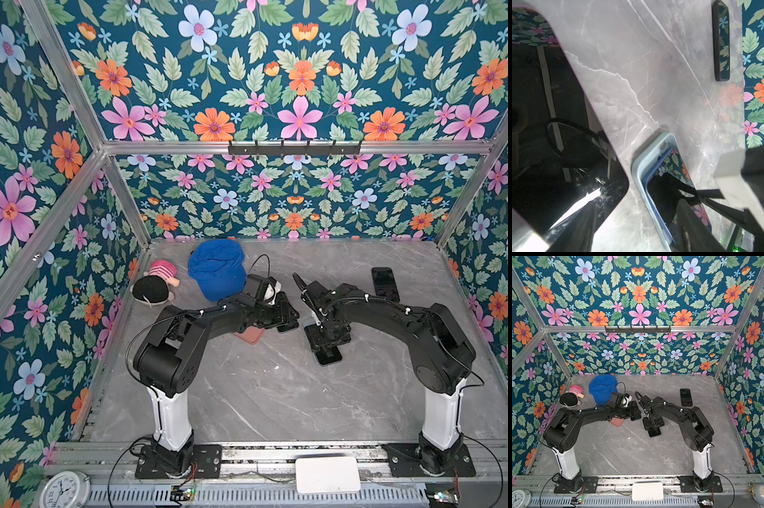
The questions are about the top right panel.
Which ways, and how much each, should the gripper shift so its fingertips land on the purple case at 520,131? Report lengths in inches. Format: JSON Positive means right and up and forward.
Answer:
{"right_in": -2.6, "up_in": 2.0, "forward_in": 0.4}
